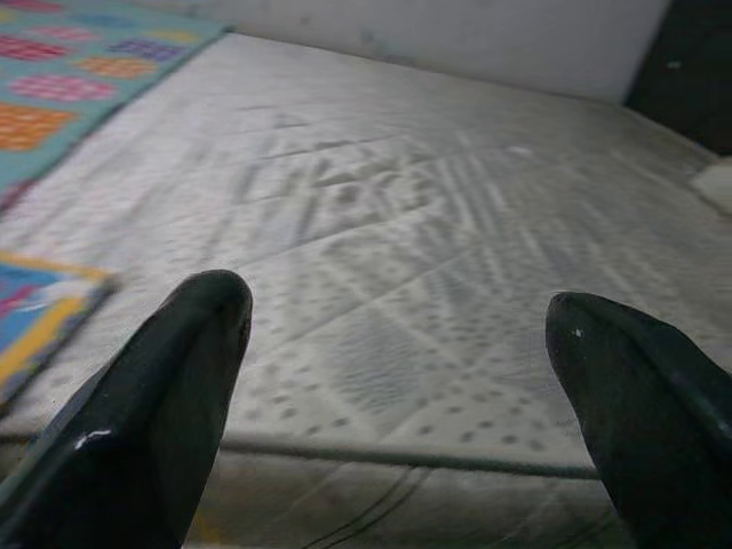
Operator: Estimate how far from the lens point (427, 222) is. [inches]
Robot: 20.3 in
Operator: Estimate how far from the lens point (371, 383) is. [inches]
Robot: 12.0 in
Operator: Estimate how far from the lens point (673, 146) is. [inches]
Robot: 43.0 in
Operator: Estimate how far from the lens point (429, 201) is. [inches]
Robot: 22.2 in
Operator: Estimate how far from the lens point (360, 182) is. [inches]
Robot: 22.6 in
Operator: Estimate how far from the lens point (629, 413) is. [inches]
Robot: 2.9 in
